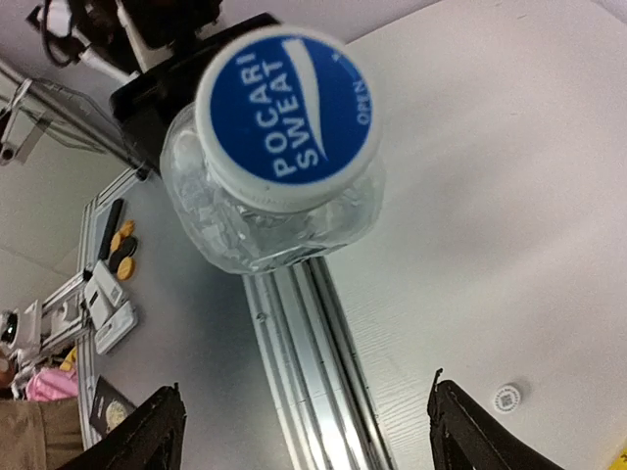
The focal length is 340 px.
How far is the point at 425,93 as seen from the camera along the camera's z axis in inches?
18.54

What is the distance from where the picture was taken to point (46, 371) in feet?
3.561

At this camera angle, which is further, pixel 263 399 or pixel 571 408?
pixel 263 399

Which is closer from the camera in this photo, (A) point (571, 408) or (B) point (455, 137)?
(A) point (571, 408)

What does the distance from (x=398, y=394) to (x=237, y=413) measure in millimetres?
211

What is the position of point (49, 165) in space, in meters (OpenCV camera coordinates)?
(-0.978, -0.266, 1.006)

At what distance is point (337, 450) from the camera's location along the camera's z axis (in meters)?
0.324

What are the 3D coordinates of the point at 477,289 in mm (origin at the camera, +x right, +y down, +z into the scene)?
(189, 59, 338)

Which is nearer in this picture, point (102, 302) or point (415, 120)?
point (415, 120)

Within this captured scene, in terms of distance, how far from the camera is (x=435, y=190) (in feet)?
1.334

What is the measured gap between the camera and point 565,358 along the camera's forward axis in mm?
263

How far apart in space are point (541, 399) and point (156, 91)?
1.351 feet

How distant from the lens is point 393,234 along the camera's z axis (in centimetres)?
41.0

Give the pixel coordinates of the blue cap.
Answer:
(287, 104)

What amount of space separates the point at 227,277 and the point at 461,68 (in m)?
0.497

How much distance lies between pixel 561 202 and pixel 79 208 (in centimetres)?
156.4

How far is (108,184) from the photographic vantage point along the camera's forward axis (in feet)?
2.659

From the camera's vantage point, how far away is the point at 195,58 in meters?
0.139
